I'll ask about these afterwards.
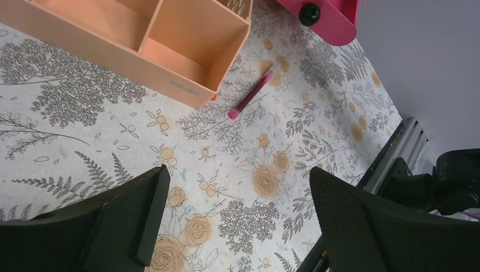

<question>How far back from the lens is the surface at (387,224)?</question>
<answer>0.070 m</answer>
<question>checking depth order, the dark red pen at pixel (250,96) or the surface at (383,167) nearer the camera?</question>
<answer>the dark red pen at pixel (250,96)</answer>
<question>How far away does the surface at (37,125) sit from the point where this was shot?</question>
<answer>0.194 m</answer>
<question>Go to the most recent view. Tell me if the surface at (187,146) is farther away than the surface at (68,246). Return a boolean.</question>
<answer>true</answer>
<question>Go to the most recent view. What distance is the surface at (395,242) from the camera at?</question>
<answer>0.066 m</answer>
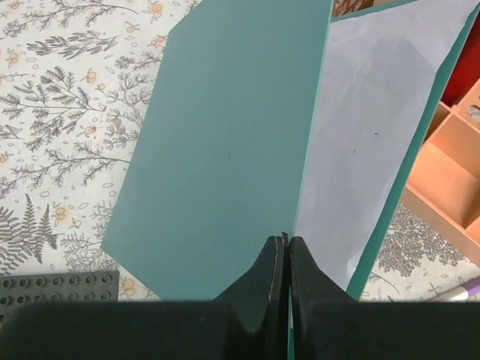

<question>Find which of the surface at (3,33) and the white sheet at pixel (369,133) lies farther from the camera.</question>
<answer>the surface at (3,33)</answer>
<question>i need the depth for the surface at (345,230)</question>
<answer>0.170 m</answer>
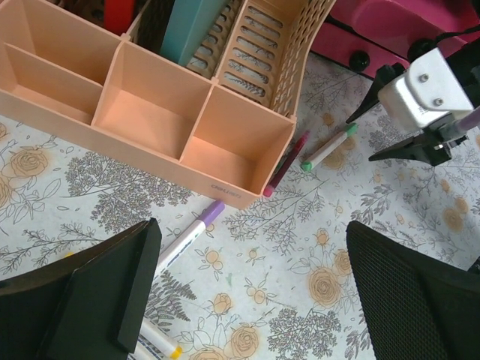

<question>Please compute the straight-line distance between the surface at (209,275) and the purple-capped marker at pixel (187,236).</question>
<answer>0.043 m</answer>
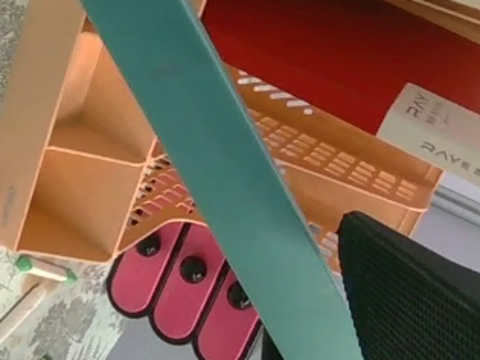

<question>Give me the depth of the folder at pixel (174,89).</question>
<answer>0.139 m</answer>
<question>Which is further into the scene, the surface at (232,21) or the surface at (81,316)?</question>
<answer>the surface at (81,316)</answer>
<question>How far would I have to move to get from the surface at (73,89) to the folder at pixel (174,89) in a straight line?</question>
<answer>0.326 m</answer>
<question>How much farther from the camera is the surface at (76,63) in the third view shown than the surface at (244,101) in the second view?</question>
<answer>0.100 m</answer>
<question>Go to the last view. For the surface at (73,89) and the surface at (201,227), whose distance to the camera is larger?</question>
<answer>the surface at (201,227)</answer>
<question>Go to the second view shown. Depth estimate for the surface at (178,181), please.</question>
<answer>0.237 m</answer>
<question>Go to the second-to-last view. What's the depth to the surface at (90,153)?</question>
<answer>0.311 m</answer>
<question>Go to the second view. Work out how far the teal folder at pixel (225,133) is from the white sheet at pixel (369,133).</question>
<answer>0.072 m</answer>
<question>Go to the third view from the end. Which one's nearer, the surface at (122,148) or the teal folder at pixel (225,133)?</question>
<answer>the teal folder at pixel (225,133)</answer>
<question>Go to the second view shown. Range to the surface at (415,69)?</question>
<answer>0.176 m</answer>
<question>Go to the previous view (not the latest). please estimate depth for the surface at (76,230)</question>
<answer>0.280 m</answer>
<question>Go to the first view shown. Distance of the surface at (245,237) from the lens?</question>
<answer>0.267 m</answer>
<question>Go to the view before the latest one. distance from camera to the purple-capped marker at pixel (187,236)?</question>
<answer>0.302 m</answer>
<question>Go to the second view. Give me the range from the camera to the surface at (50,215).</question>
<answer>0.434 m</answer>
